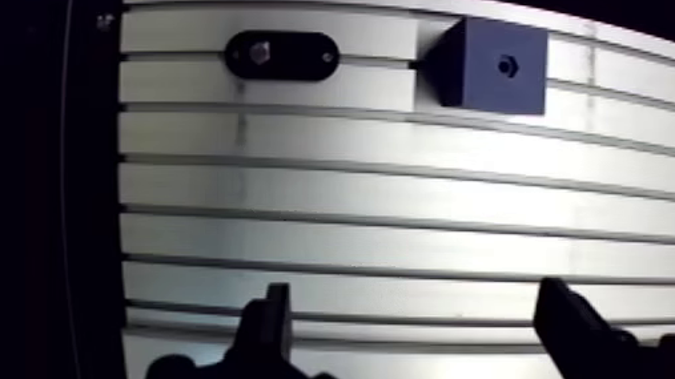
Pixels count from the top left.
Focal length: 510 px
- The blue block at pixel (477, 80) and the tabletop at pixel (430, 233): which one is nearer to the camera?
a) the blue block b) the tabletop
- a
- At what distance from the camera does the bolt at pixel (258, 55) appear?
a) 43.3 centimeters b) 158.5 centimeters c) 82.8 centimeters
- a
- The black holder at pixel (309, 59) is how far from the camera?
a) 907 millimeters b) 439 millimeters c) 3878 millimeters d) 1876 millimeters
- b
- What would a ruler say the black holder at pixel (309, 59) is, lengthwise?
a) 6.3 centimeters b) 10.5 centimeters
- b
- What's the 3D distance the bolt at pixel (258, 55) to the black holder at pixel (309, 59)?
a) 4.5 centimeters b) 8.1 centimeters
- a
